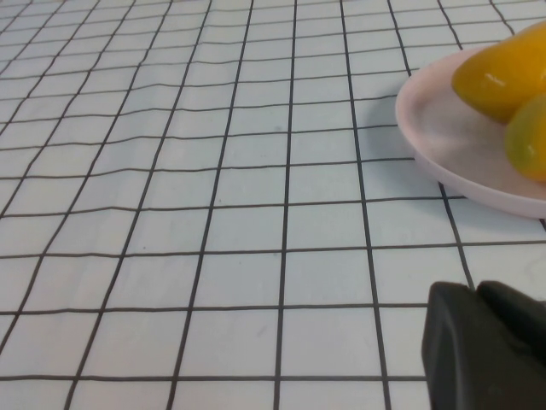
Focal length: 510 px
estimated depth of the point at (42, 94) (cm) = 48.3
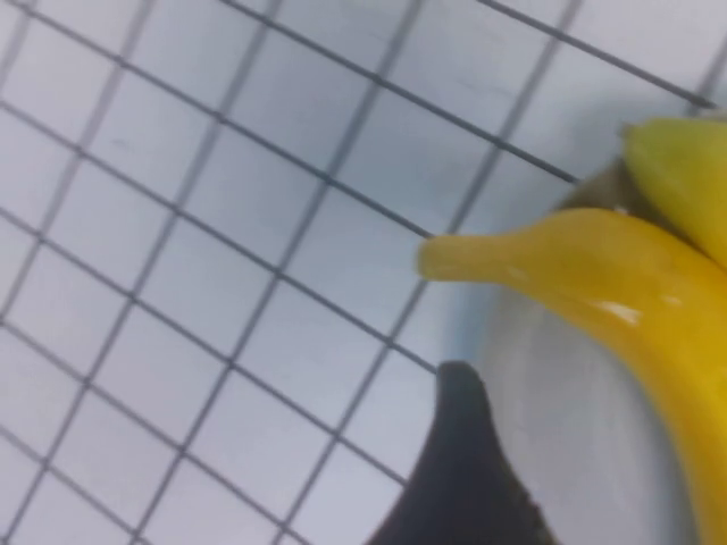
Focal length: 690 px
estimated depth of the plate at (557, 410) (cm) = 22.7
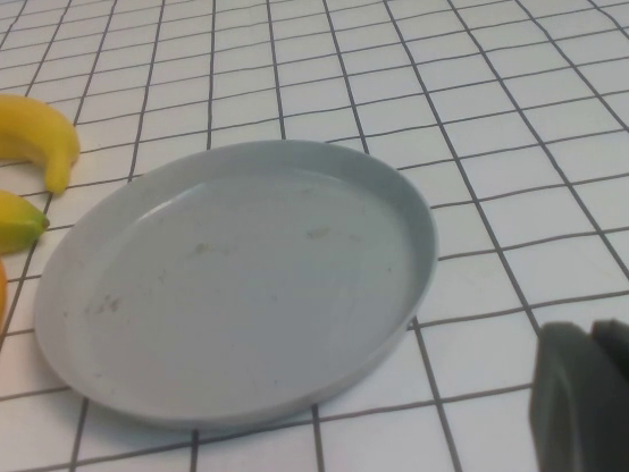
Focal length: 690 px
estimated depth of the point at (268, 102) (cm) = 47.6
